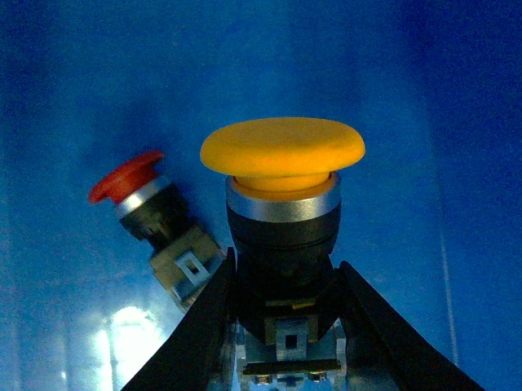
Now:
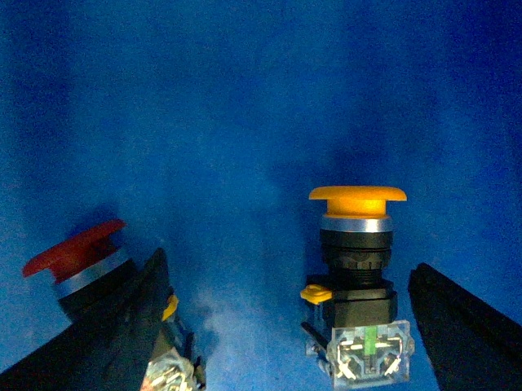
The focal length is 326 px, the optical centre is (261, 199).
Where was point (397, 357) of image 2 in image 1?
moved
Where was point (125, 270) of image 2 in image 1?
moved
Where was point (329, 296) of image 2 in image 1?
moved
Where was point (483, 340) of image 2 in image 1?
on the gripper
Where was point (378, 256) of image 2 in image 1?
moved
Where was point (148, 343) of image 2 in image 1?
on the gripper
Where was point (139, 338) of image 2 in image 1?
on the gripper
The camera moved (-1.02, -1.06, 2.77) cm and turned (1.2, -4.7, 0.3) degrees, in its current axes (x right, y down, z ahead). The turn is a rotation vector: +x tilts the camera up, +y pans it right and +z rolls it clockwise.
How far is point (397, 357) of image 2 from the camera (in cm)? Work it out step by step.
In image 1: it moved, so can't triangulate
Depth by eye ~ 13.6 cm
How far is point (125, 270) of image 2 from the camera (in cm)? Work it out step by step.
In image 1: it moved, so can't triangulate
Depth by eye ~ 14.0 cm
